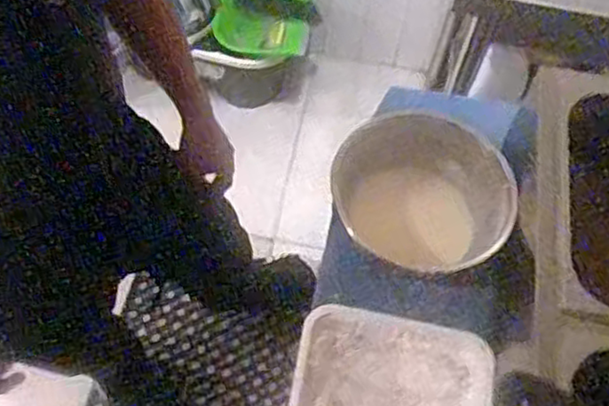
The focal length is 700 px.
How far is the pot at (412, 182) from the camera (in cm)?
80.6
